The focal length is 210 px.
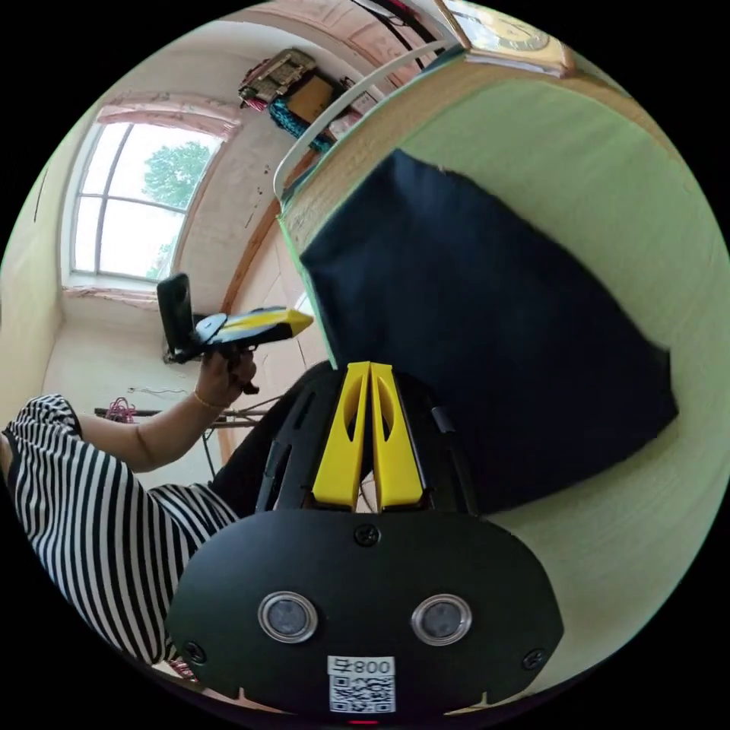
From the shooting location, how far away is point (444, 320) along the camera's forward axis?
0.638 feet

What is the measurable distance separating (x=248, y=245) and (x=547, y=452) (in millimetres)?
3373

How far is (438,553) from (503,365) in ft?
0.550

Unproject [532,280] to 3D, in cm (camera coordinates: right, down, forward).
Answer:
(14.4, -8.1, 13.9)

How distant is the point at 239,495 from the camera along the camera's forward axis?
0.358 m

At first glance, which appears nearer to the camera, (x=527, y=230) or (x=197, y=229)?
(x=527, y=230)

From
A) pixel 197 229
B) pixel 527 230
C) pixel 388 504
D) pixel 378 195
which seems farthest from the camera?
pixel 197 229

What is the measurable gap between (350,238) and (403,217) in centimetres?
8.1

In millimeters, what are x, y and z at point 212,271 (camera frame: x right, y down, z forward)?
(-2229, -1499, 2426)

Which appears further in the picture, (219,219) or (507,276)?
(219,219)

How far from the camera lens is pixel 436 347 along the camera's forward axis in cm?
19.9

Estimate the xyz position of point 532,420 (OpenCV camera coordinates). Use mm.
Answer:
(139, 38, 143)

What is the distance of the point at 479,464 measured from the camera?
168mm

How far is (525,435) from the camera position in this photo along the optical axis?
0.480ft

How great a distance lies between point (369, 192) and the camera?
0.234 m

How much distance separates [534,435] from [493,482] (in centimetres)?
5.6

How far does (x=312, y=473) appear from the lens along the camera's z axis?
66mm

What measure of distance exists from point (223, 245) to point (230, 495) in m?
3.170

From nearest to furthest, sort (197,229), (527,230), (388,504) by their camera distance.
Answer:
1. (388,504)
2. (527,230)
3. (197,229)

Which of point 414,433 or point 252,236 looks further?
point 252,236

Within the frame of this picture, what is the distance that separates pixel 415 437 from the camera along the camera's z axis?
7.8cm

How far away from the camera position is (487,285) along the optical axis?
16.8 centimetres

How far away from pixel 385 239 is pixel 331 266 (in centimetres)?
8.9
